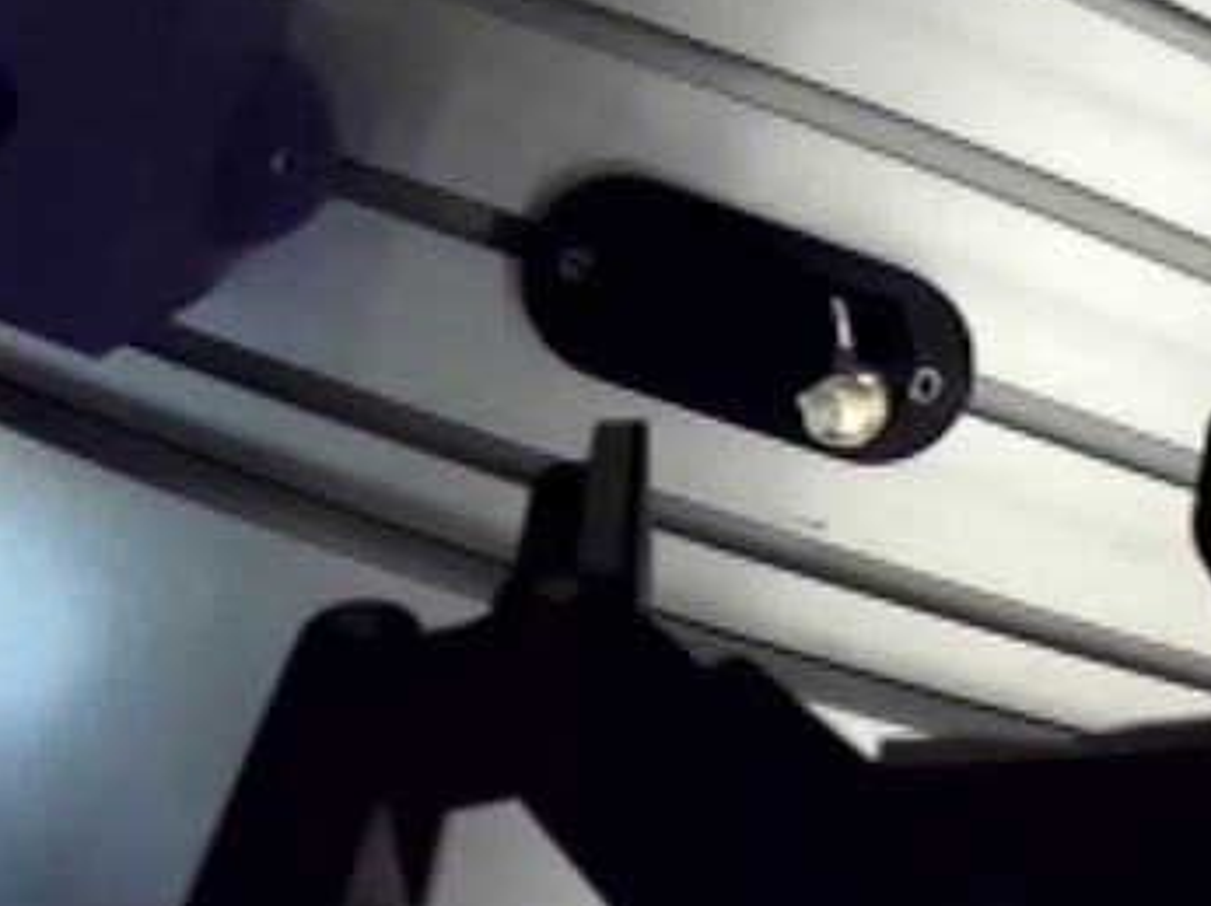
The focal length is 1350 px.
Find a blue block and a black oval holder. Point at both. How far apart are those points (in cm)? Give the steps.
Blue block: pixel (61, 152), depth ≈ 22.1 cm
Black oval holder: pixel (684, 292), depth ≈ 29.2 cm
Gap in the image plane ≈ 11.4 cm
Depth gap = 29.2 - 22.1 = 7.1 cm
Straight-line distance = √(gap in the image plane² + depth gap²) = √(11.4² + 7.1²) = 13.4 cm
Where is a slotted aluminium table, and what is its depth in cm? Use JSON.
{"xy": [1149, 26], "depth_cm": 30.6}
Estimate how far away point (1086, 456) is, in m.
0.316
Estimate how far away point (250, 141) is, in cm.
27.7
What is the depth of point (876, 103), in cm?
29.9
